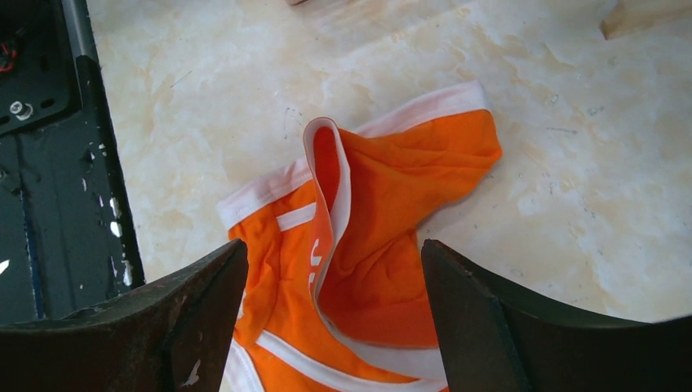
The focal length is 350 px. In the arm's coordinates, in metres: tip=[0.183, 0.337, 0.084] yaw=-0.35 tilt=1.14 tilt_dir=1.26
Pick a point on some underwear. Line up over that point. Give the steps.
Underwear: at (334, 331)
Going straight down, the gripper lands at: (342, 254)
Error right in the image ≈ -0.004 m
Error up in the image ≈ -0.036 m
Image right, in the arm's axes = (cos(yaw), sin(yaw)) = (cos(-0.35), sin(-0.35)) = (0.939, -0.343)
Image up, in the arm's axes = (-sin(yaw), cos(yaw)) = (0.343, 0.939)
Move = error right * image right + error up * image up = -0.004 * (0.939, -0.343) + (-0.036) * (0.343, 0.939) = (-0.016, -0.032) m
Goal = tip + move = (0.183, 0.337) + (-0.016, -0.032) = (0.167, 0.305) m
Distance to move = sqrt((-0.016)^2 + (-0.032)^2) = 0.036 m
Lined up before the move (within 0.02 m)? 0.036 >= 0.02, so no
